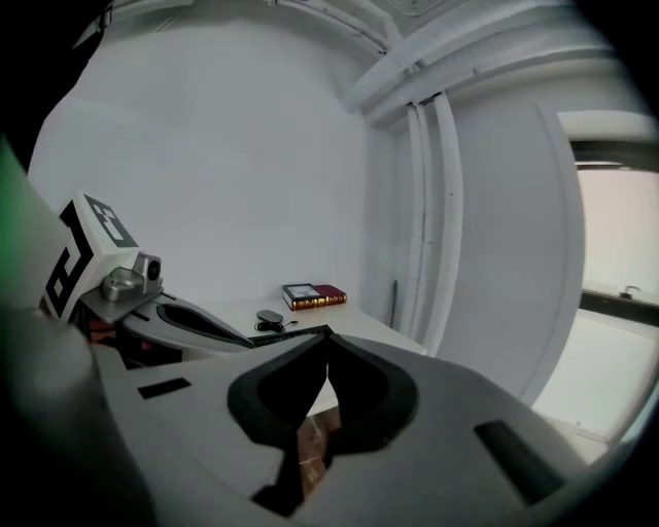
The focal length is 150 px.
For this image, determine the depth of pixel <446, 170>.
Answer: 57.8 centimeters
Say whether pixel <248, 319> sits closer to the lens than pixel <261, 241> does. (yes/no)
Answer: Yes
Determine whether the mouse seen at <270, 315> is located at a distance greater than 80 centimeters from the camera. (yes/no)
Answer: No
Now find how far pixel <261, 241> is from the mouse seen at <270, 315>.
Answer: 34.9 centimeters
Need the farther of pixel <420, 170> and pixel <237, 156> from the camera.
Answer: Pixel <420, 170>
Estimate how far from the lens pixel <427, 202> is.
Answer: 68.2 centimeters
